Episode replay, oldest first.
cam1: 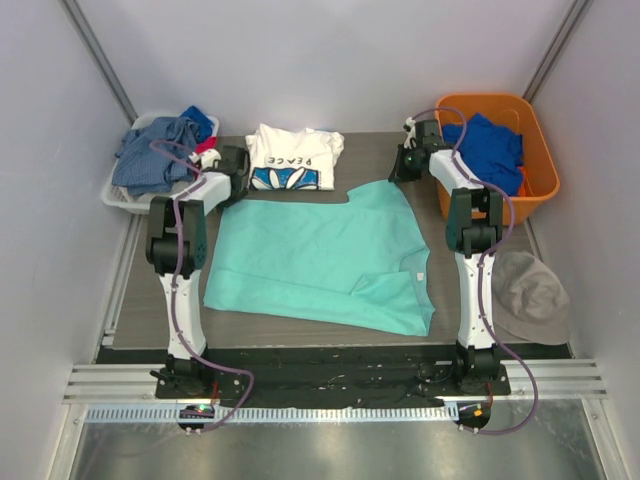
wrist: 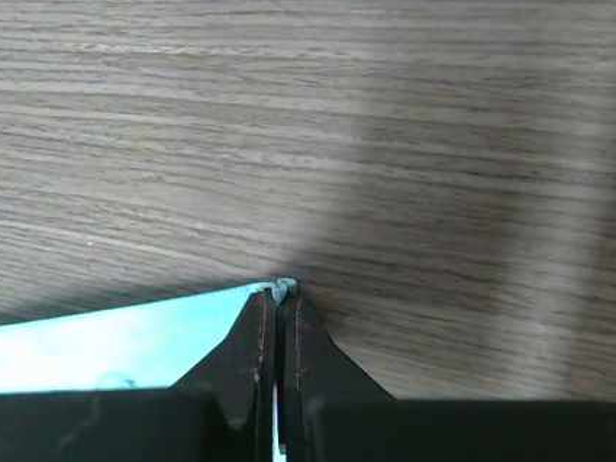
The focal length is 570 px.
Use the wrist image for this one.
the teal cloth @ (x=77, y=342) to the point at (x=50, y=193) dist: 5 cm.
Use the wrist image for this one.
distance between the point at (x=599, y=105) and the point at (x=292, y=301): 8 cm.
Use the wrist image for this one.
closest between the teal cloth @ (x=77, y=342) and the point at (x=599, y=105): The point at (x=599, y=105).
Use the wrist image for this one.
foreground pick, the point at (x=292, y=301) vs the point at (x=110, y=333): The point at (x=292, y=301).
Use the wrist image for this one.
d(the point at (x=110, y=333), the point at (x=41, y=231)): 4 cm.
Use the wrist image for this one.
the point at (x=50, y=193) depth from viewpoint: 17 cm.
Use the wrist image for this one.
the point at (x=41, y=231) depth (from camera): 18 cm.
